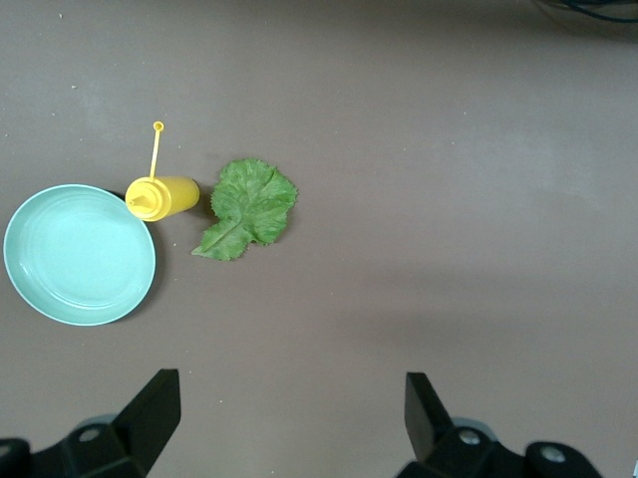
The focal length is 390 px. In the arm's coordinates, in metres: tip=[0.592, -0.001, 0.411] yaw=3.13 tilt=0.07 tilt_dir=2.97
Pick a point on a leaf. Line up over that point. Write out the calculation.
Leaf: pixel (253, 196)
Where the gripper would land: (291, 246)
Gap right in the picture ~ -0.051 m
Gap up in the picture ~ 0.074 m
Picture right, in the arm's axes = (cos(yaw), sin(yaw)) = (cos(3.13), sin(3.13)) = (-1.000, 0.012)
Picture up, in the arm's axes = (-sin(yaw), cos(yaw)) = (-0.012, -1.000)
Move = gap right * picture right + gap up * picture up = -0.051 * (-1.000, 0.012) + 0.074 * (-0.012, -1.000) = (0.050, -0.075) m
Target = tip + move = (0.592, -0.001) + (0.050, -0.075) = (0.642, -0.076) m
Length of the move = sqrt(0.050**2 + (-0.075)**2) = 0.090 m
Lined up to begin with (within 0.02 m)? 0.090 >= 0.02, so no
